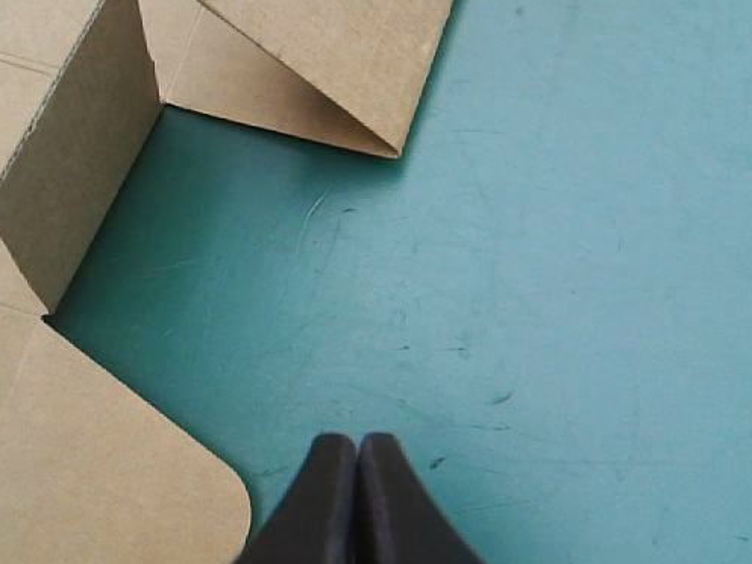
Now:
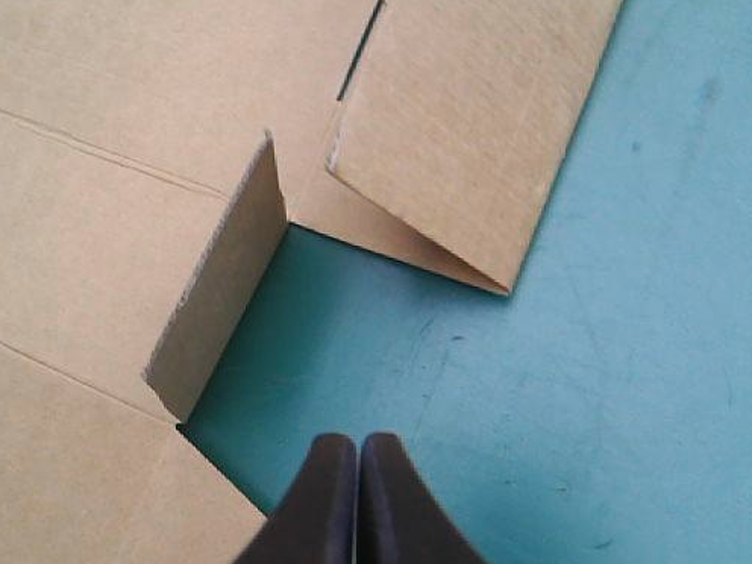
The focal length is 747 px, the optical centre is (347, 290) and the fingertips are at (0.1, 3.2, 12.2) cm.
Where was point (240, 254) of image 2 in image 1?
[103, 108]
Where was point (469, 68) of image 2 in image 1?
out of view
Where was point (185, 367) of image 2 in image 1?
[43, 229]
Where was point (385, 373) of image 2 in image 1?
[275, 251]
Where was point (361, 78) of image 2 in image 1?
out of view
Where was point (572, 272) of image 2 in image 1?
[462, 136]
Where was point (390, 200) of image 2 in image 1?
[265, 36]
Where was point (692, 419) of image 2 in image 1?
[583, 268]
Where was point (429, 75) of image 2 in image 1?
out of view
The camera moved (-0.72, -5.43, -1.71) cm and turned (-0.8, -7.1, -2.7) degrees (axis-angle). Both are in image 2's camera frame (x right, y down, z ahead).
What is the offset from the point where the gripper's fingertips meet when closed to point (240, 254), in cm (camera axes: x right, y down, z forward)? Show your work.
In image 1: (103, 108)
Lens distortion: small
With the camera's turn undone = (103, 108) rotated by (0.8, 7.1, 2.7) degrees = (210, 94)
Disparity in y = 94 − 254 = -160 px
Pixels from centre = 94 − 290 = -196 px
Depth = (focal length × move down − pixels from centre × move ahead) ÷ disparity = (747 × (-5.43) − (-196) × (-1.71)) ÷ (-160) = (-4056.21 − 335.16) ÷ (-160) = -4391.37 ÷ (-160) = 27.4 cm
Right of the camera = (x − centre x) × depth ÷ focal length = (240 − 347) × 27.4 ÷ 747 = -3.9 cm
Down from the camera = (y − centre y) × depth ÷ focal length = (254 − 290) × 27.4 ÷ 747 = -1.3 cm
From the fingertips = (right, down, depth) − fingertips = (-3.9, -1.3, 27.4) − (0.1, 3.2, 12.2) = (-4.0, -4.5, 15.2) cm
If I closed now, would that point be between the fingertips? no
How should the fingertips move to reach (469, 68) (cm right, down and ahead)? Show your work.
In image 1: out of view, so can't triangulate
Depth by eye ≈ 27.2 cm
Right of the camera = (x − centre x) × depth ÷ focal length = (469 − 347) × 27.2 ÷ 747 = 4.4 cm
Down from the camera = (y − centre y) × depth ÷ focal length = (68 − 290) × 27.2 ÷ 747 = -8.1 cm
From the fingertips = (right, down, depth) − fingertips = (4.4, -8.1, 27.2) − (0.1, 3.2, 12.2) = (4.3, -11.3, 15.0) cm
If I closed now, would that point be between the fingertips? no
